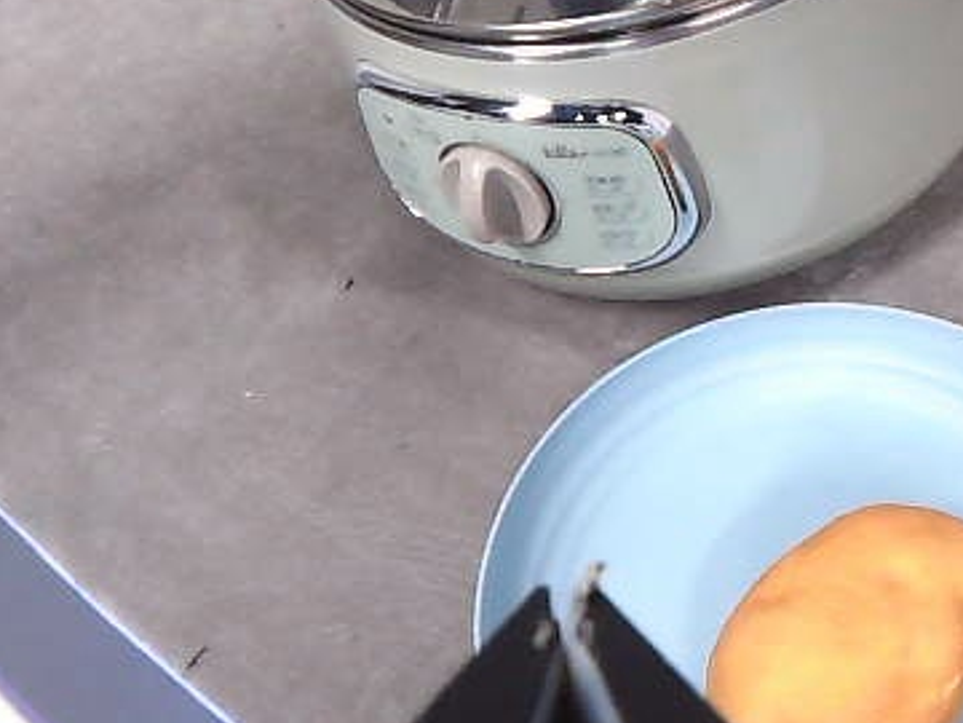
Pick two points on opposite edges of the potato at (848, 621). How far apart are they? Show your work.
Physical span ≈ 5.8 cm
Edges: (776, 561), (959, 713)
Span in pixels = √((959 - 776)² + (713 - 561)²) = 238 px
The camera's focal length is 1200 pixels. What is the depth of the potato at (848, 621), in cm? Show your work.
Depth = focal length · physical span / span in pixels = 1200 · 5.8 / 238 = 29.2 cm
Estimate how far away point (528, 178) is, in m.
0.36
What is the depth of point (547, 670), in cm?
10.8
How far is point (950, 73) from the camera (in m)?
0.38
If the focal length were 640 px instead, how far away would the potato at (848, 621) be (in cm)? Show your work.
Depth = focal length · physical span / span in pixels = 640 · 5.8 / 238 = 15.6 cm
